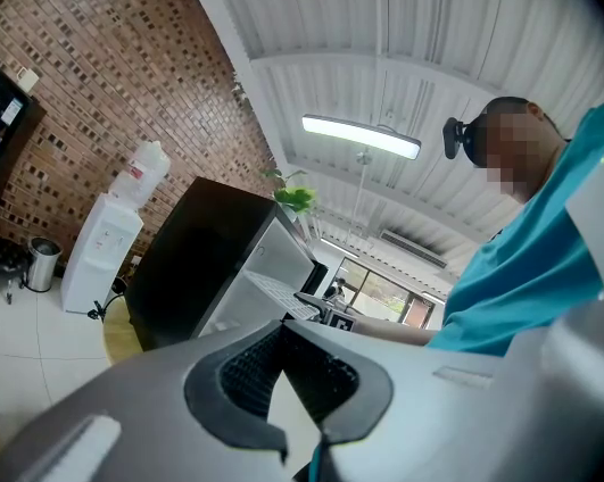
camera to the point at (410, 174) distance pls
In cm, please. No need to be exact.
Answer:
223 centimeters
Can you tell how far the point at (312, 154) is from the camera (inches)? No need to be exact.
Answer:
114 inches
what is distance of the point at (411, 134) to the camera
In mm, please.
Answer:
1681 millimeters
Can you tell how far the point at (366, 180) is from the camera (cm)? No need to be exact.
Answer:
282 centimeters
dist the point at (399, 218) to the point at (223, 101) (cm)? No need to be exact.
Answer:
344 centimeters
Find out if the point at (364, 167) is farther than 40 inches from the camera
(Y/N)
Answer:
Y
